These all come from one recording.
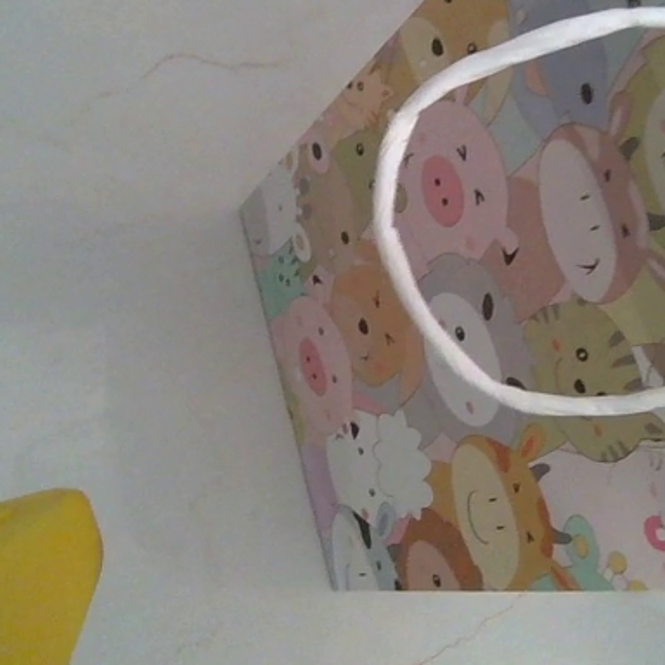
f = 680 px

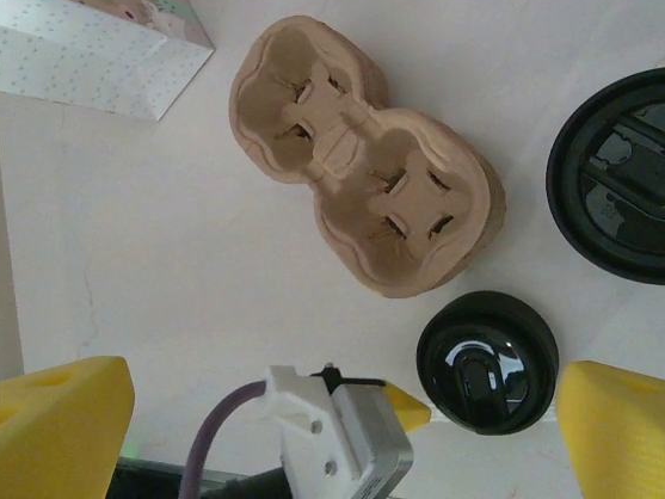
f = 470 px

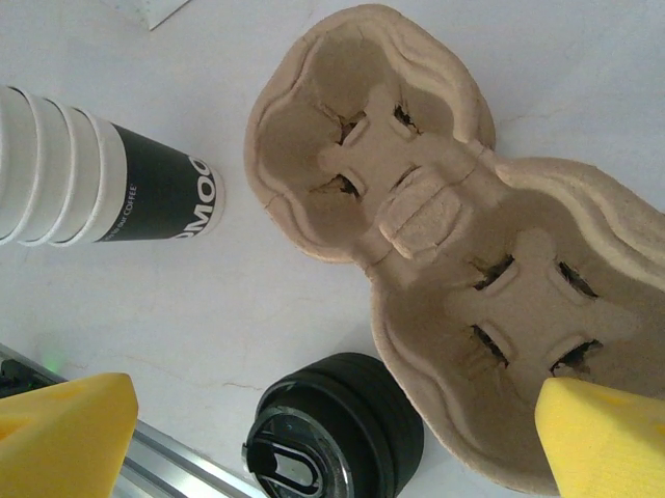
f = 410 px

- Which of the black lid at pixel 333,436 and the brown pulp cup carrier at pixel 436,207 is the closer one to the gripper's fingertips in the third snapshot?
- the brown pulp cup carrier
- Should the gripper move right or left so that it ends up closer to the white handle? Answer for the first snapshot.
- right
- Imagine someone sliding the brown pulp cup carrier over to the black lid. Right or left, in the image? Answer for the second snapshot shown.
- right
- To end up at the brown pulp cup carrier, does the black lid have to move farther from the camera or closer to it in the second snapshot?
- farther
